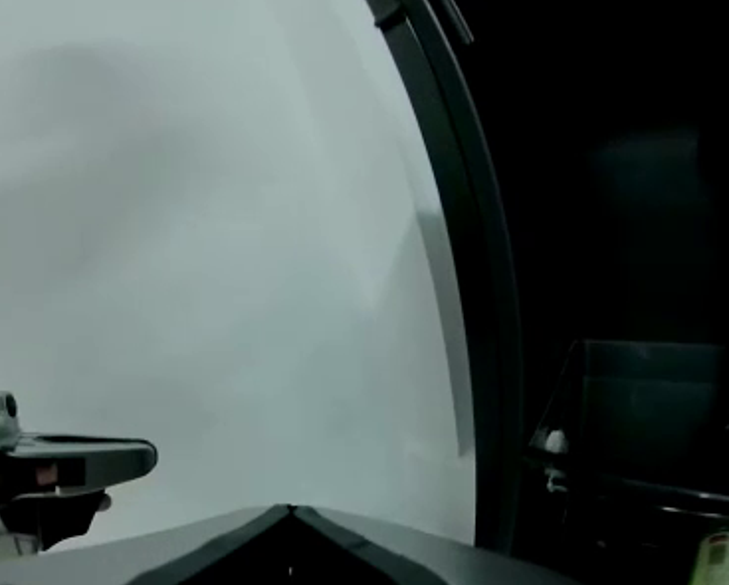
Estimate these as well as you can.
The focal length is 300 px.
(1) Figure out whether point 357,292 or point 169,373 is nearer the camera.
1) point 357,292 2) point 169,373
Solution: 2) point 169,373
(2) What depth does the camera see point 284,393 at?
1) 444 mm 2) 888 mm
Solution: 1) 444 mm
(3) Please verify whether the lens is less than 200 mm from point 129,157.
1) Yes 2) No
Solution: 2) No
(4) What's the camera's distance to point 492,246?
1) 169 mm 2) 288 mm
Solution: 1) 169 mm
(5) the camera and point 391,234 less than 200 mm apart?
1) Yes 2) No
Solution: 2) No
(6) I want to know how far point 157,163 is from the camera.
1) 360 mm 2) 218 mm
Solution: 1) 360 mm
(7) What's the length of the vector from point 284,393 to point 129,157?
1) 292 mm 2) 615 mm 3) 893 mm 4) 423 mm
Solution: 4) 423 mm
